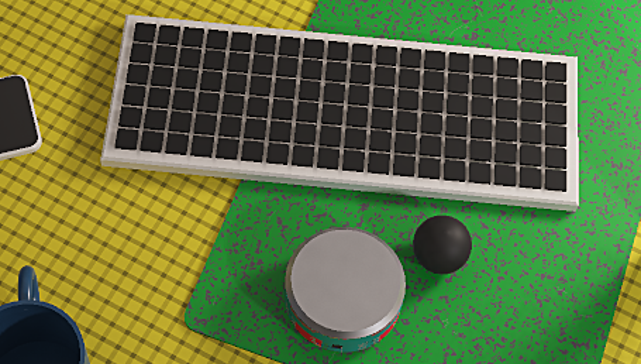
Q: Give the depth of the spot at x=283, y=168 relative to the camera. I need it in centimeters. Roughly is fine.
A: 105 cm
Q: Quick one: depth of the keyboard at x=345, y=113 (centimeters)? Roughly is fine.
A: 108 cm
Q: In this photo, does the spot at x=438, y=222 lie less than 40 cm from the point the shot was taken from? Yes or no?
A: no
Q: How far is the spot at x=13, y=127 from where the picture was taken (centimeters)? Roughly is fine.
A: 107 cm
Q: What's the depth to the spot at x=602, y=181 (centimeters)? Roughly is fine.
A: 108 cm
Q: Find the distance between the spot at x=133, y=122 and the camera. I need it in centimeters. Roughly is fine.
A: 106 cm
